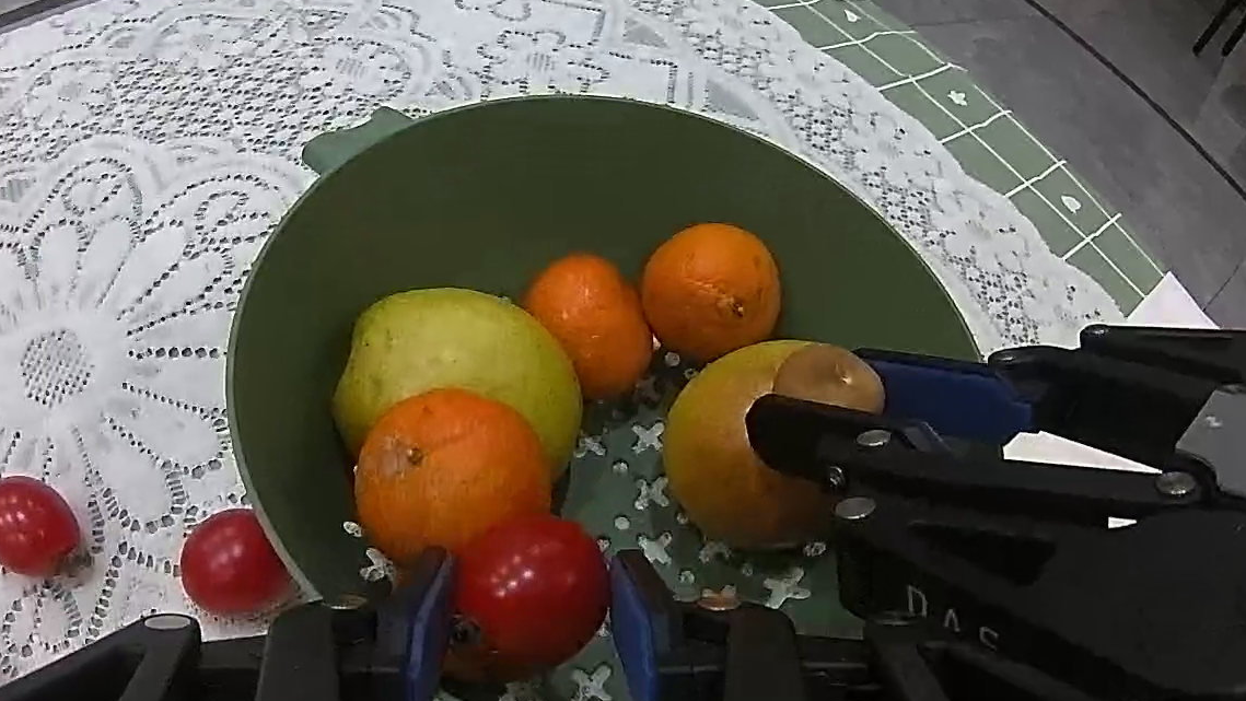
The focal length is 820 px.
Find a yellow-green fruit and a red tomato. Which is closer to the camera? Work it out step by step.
Yellow-green fruit: pixel (420, 340), depth ≈ 21.1 cm
Red tomato: pixel (530, 592), depth ≈ 14.1 cm
Depths: 14.1 < 21.1
Closer: red tomato
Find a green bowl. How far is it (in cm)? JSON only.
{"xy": [468, 197], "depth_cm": 24.8}
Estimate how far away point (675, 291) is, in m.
0.248
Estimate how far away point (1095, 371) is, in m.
0.147
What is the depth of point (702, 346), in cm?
25.1
